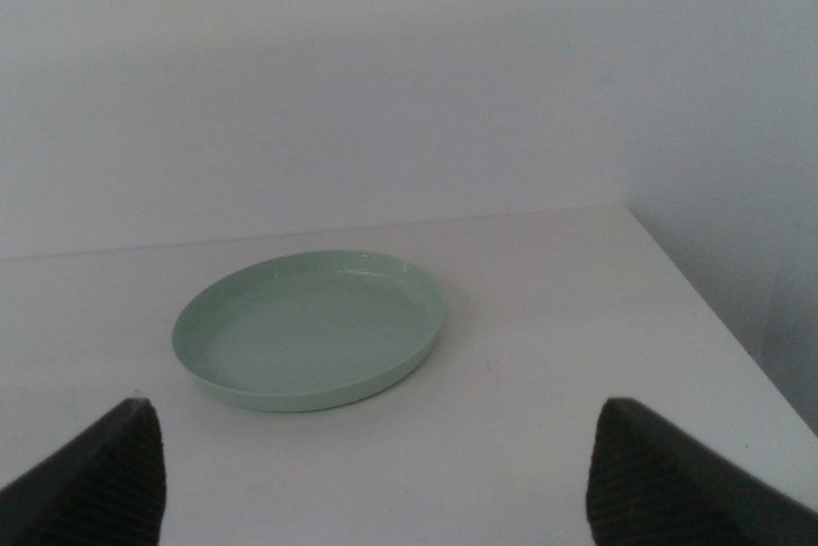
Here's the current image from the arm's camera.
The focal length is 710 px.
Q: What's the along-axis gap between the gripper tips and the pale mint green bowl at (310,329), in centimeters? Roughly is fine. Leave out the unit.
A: 34
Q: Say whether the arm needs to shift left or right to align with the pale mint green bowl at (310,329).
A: left
